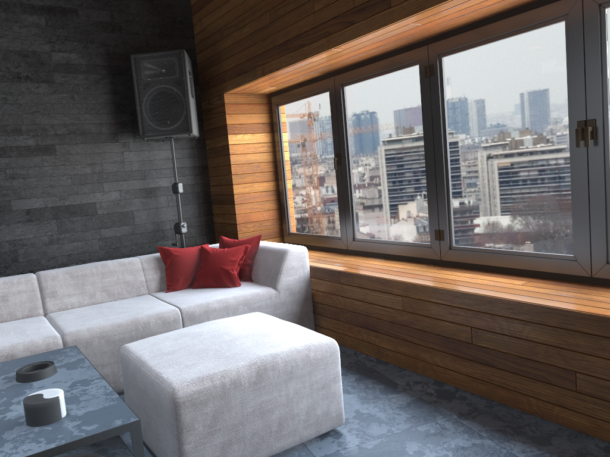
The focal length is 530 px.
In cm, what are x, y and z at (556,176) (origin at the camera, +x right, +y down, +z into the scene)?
(128, -26, 269)

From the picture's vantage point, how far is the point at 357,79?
151 inches

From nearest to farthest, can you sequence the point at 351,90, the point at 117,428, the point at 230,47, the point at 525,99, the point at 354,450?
1. the point at 117,428
2. the point at 354,450
3. the point at 525,99
4. the point at 351,90
5. the point at 230,47

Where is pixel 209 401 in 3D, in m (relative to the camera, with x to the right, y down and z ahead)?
(-0.37, 0.68, 2.05)

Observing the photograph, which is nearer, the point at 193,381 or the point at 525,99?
the point at 193,381

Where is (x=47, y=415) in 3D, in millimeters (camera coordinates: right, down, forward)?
(-867, 634, 1777)

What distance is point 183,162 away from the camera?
196 inches

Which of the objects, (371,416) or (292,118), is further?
(292,118)

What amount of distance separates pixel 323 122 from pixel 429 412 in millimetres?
2482

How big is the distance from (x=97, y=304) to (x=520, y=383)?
8.73 ft

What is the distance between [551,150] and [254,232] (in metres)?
2.79

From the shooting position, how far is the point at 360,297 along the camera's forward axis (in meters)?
3.39

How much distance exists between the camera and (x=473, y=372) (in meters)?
2.69

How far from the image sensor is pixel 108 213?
461 centimetres

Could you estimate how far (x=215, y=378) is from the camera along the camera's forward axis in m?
2.08

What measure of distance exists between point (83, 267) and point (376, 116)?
7.58 ft

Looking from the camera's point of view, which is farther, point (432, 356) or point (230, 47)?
point (230, 47)

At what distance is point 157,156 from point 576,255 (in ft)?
11.7

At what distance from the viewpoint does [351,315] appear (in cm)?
349

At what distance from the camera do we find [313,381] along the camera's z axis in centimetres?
232

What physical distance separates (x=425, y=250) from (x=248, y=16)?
2260mm

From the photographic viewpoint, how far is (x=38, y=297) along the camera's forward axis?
3454 mm

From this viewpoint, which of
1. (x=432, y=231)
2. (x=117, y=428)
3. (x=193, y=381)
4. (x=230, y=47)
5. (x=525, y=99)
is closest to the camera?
(x=117, y=428)
